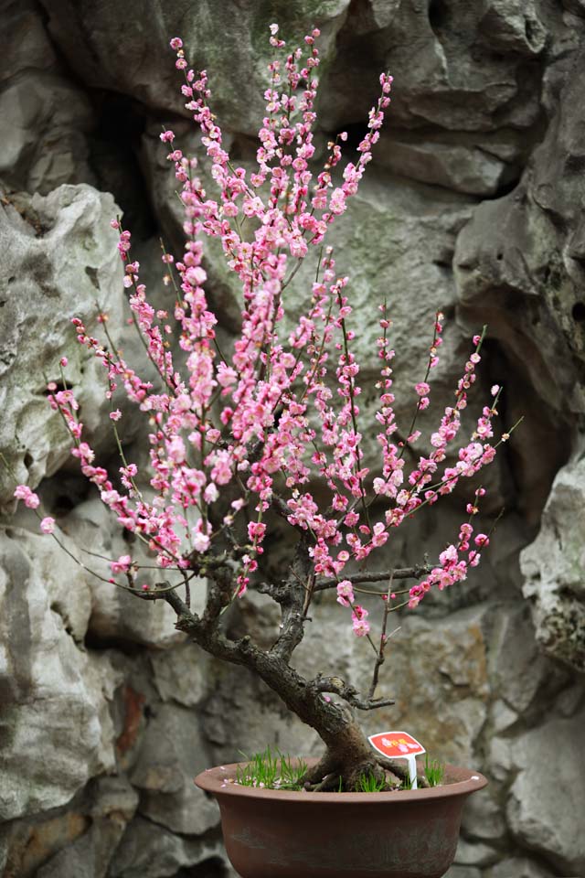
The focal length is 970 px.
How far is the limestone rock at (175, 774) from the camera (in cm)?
292.6
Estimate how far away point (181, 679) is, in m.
3.049
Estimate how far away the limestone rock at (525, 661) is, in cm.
304.7
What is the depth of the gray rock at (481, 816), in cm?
295.7
